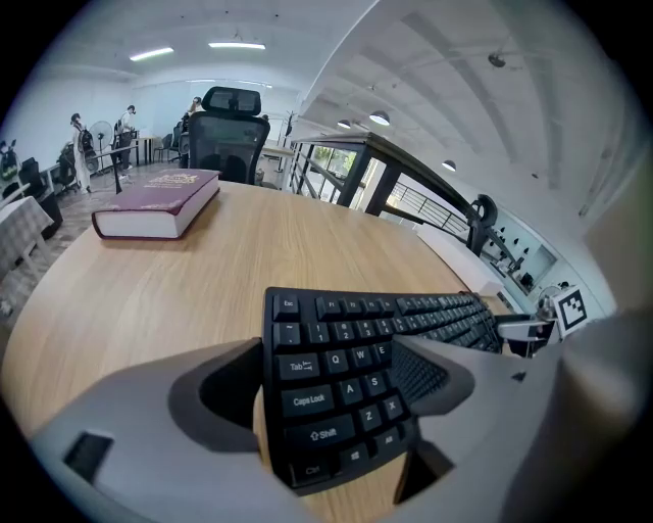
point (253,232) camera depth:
22.3 centimeters
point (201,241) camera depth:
17.0 centimeters
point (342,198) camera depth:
57.8 centimeters
